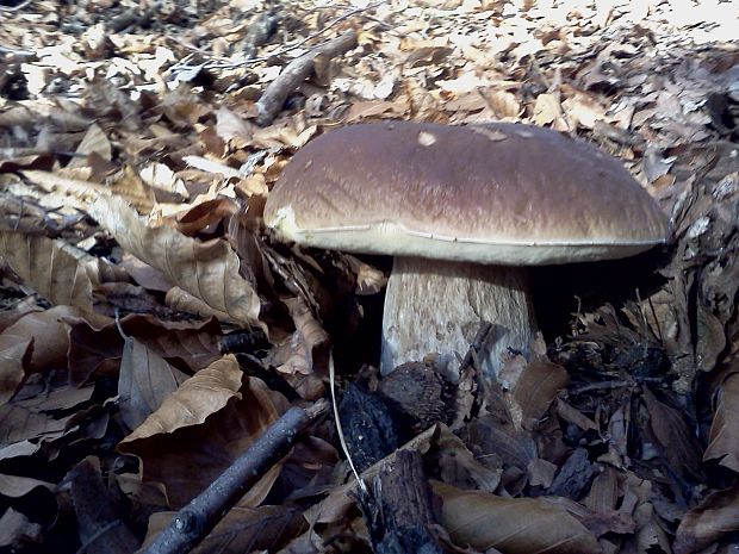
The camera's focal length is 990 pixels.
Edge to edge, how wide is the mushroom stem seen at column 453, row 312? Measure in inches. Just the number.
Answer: 2.4
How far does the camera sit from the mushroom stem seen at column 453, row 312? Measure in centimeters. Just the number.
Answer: 39.7
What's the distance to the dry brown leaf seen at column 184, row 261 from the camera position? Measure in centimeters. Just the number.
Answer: 38.8
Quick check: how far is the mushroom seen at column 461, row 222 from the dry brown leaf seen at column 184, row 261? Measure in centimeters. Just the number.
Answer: 11.7
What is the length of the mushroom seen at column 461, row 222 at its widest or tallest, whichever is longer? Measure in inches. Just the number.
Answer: 5.6
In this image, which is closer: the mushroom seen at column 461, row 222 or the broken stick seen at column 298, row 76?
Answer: mushroom
